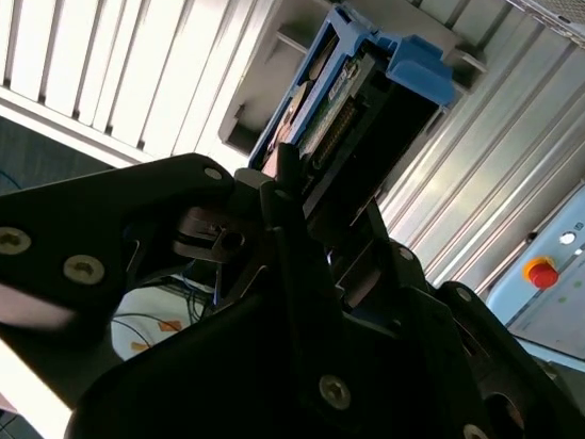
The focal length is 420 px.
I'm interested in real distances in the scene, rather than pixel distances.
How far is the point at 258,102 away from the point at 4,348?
0.414m

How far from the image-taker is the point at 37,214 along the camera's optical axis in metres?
0.076

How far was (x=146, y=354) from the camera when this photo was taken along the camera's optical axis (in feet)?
0.219

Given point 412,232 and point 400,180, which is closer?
point 400,180

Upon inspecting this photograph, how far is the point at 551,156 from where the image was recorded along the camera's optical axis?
47.3 cm

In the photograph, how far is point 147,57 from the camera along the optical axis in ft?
1.454

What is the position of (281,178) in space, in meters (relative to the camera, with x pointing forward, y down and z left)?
(0.129, -0.013, 0.003)

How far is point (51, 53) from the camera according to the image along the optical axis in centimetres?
44.7

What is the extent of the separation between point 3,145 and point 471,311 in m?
1.668

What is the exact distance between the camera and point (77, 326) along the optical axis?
2.62 inches

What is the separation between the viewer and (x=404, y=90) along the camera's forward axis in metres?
0.114

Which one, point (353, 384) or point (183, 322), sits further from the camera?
point (183, 322)

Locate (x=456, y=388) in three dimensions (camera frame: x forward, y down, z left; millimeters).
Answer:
(79, 32, -31)

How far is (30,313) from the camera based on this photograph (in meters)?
0.065

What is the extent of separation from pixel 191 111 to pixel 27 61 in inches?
7.24

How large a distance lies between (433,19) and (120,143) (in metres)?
0.365

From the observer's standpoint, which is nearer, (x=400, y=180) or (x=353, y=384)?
(x=353, y=384)

